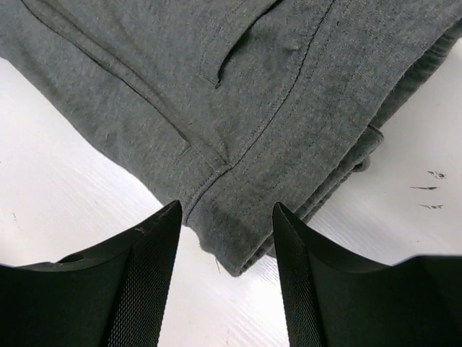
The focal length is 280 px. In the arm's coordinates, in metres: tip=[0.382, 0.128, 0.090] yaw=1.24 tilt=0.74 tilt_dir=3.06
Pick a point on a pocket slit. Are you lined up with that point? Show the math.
Pocket slit: pixel (236, 47)
Spot straight below the gripper: (236, 197)
Gap right in the picture ≈ -0.005 m
Gap up in the picture ≈ 0.091 m
Picture right, in the arm's axes = (cos(yaw), sin(yaw)) = (cos(1.24), sin(1.24)) = (0.325, 0.946)
Picture up, in the arm's axes = (-sin(yaw), cos(yaw)) = (-0.946, 0.325)
Move = gap right × picture right + gap up × picture up = -0.005 × (0.325, 0.946) + 0.091 × (-0.946, 0.325) = (-0.088, 0.025) m
Target = tip + move = (0.382, 0.128) + (-0.088, 0.025) = (0.294, 0.153) m
Length of the move = √((-0.088)² + 0.025²) = 0.091 m
Lined up (within 0.02 m)? 0.091 ≥ 0.02, so no
